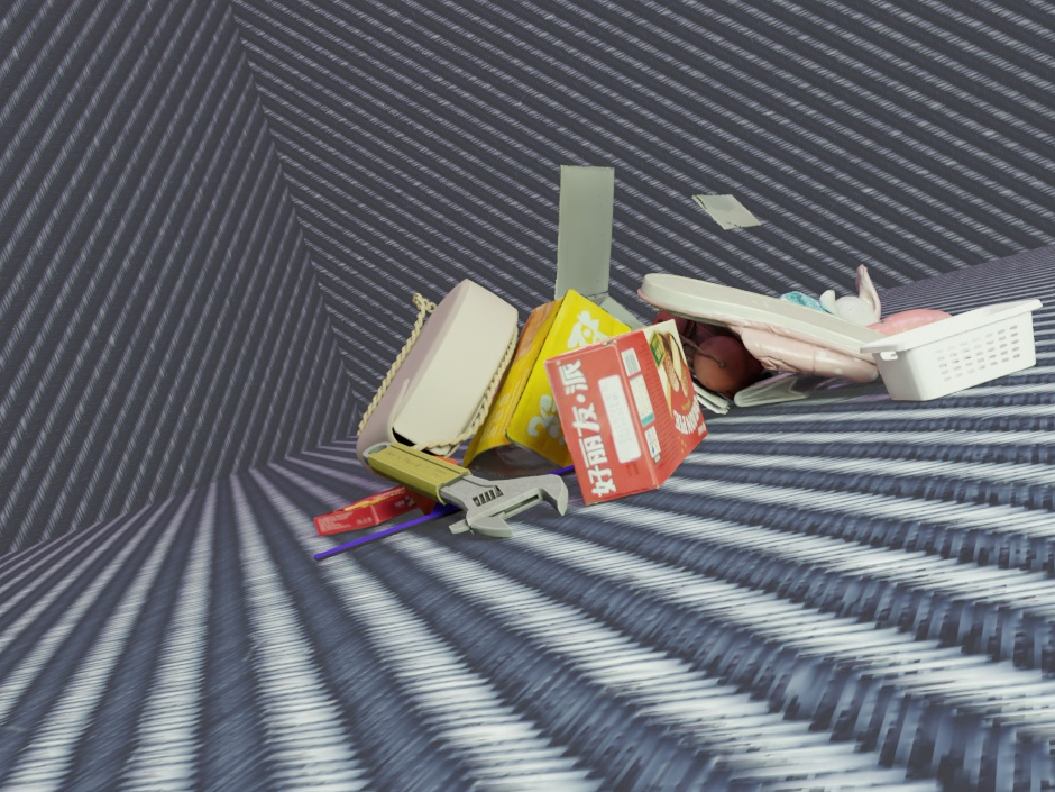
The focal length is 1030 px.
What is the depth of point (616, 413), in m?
0.817
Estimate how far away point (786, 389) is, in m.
1.059
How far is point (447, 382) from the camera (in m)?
1.018
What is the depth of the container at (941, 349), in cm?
81.9
